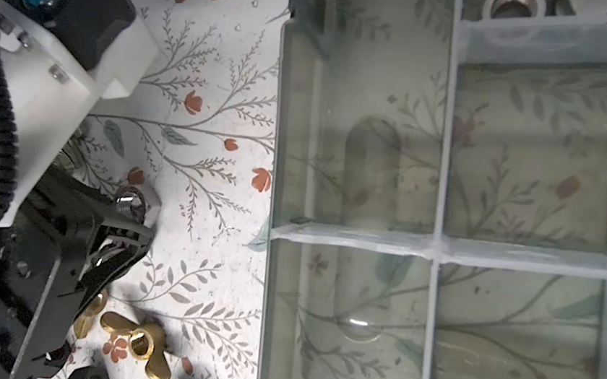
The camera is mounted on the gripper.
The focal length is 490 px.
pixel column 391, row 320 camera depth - 9.1 inches
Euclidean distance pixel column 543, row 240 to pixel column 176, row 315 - 7.2 inches
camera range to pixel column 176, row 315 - 10.4 inches
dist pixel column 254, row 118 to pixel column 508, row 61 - 4.7 inches
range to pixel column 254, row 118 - 9.9 inches
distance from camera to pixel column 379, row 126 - 9.1 inches
